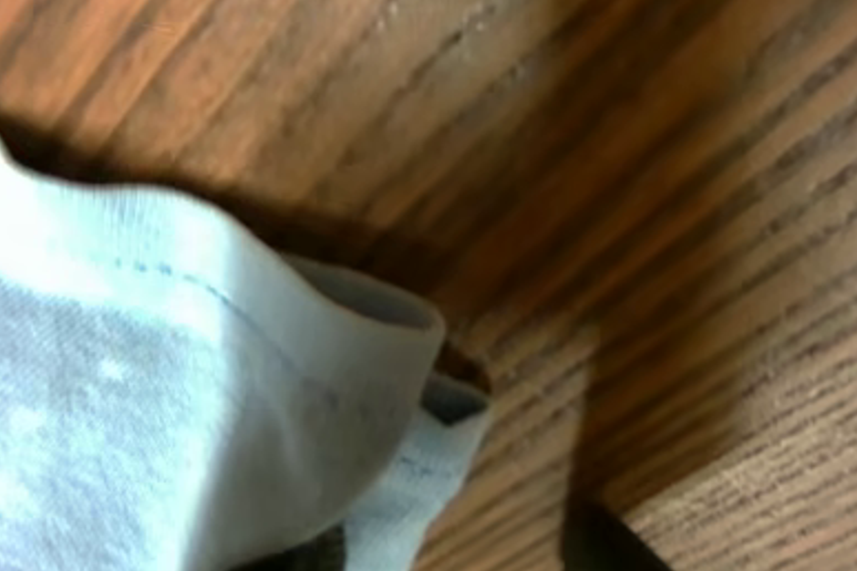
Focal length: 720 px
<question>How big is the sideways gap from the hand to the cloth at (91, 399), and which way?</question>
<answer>Looks like 4.5 centimeters to the left.</answer>
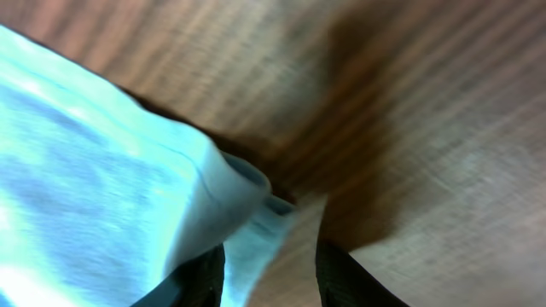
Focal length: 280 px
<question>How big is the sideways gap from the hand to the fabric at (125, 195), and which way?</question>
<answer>Looks like 5.0 centimeters to the left.</answer>
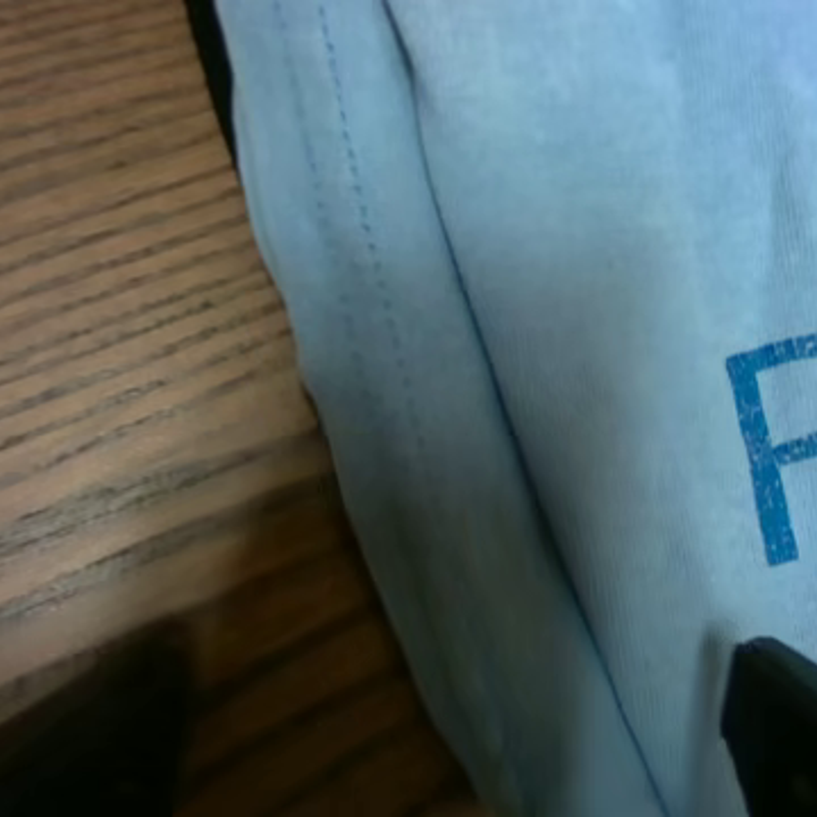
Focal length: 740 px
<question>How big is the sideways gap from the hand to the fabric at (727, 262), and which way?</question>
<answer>Looks like 4.1 centimeters to the right.</answer>
